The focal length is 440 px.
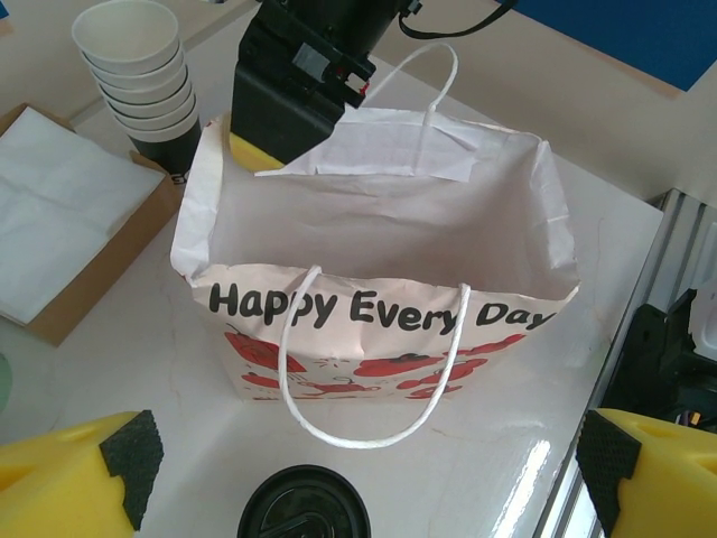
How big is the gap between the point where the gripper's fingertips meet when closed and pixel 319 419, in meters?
0.359

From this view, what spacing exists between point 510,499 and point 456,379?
0.155m

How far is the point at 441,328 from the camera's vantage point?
0.231 metres

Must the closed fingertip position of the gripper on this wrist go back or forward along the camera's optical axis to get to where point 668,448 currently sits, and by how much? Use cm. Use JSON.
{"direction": "back", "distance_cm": 2.3}

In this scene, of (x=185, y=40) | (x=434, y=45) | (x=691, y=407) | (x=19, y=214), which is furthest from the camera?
(x=185, y=40)

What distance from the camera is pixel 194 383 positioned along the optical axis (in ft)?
1.432

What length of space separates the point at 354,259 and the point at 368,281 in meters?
0.183

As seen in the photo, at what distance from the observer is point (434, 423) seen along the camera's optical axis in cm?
44.1

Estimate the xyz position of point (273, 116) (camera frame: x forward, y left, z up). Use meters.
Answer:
(0.237, 0.046, 0.082)

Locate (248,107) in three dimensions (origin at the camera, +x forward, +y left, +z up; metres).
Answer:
(0.234, 0.059, 0.086)

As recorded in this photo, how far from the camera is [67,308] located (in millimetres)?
429

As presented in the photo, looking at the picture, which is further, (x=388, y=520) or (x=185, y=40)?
(x=185, y=40)

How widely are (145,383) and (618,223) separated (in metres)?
0.604

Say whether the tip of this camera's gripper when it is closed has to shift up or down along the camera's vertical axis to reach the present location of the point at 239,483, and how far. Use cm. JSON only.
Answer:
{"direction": "down", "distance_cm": 16.1}

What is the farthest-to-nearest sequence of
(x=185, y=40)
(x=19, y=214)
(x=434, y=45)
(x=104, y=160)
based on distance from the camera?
(x=185, y=40) > (x=434, y=45) > (x=104, y=160) > (x=19, y=214)

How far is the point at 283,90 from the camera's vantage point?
0.233 meters

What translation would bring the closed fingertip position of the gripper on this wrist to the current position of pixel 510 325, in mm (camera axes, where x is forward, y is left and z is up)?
(144, -80, 4)

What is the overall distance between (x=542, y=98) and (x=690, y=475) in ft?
2.213

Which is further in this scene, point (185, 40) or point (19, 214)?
point (185, 40)

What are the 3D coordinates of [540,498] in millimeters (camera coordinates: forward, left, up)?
(418, -174, -220)

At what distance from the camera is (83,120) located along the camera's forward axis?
0.578 m

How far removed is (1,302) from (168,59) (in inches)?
10.80

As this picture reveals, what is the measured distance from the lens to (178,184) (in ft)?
1.742

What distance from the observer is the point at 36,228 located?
1.474 ft

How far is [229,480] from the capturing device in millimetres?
400

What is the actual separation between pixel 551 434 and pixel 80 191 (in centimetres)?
56.3

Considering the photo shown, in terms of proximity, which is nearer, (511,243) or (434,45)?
(511,243)
